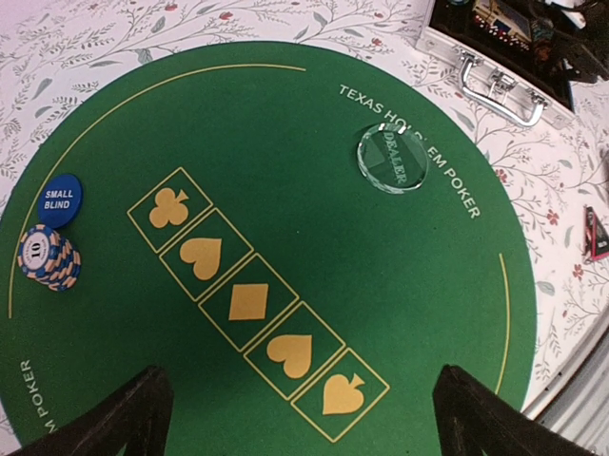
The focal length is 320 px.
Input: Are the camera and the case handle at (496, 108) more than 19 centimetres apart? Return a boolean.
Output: True
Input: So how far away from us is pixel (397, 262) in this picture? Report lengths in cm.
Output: Approx. 22.7 centimetres.
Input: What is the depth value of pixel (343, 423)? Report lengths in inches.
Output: Approx. 7.5 inches.
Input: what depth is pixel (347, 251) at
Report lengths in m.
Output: Approx. 0.227 metres.
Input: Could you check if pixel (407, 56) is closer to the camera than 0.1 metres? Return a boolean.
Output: False
